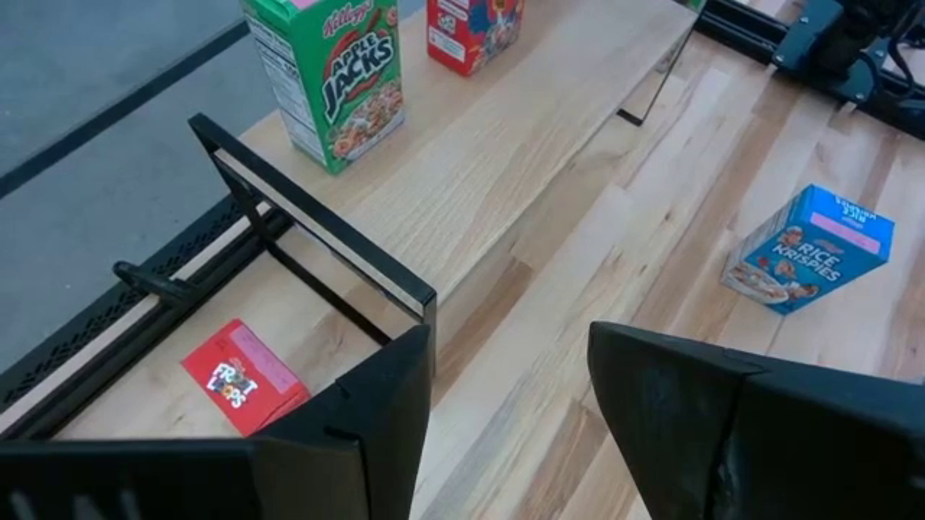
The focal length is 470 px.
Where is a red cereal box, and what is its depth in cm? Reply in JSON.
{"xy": [255, 389], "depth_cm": 27.9}
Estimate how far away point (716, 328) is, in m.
0.454
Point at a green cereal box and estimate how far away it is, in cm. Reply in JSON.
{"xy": [325, 41], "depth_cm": 24.5}
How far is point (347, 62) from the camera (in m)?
0.267
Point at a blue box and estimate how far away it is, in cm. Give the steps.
Location: (824, 240)
Edge pixels: (756, 299), (864, 209)
Size in pixels = √((864 - 756)² + (299 - 209)²) = 141 px
Physical size ≈ 12.1 cm
Distance = focal length · physical size / size in pixels = 470 · 12.1 / 141 = 40.3 cm
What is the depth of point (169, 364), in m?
0.403
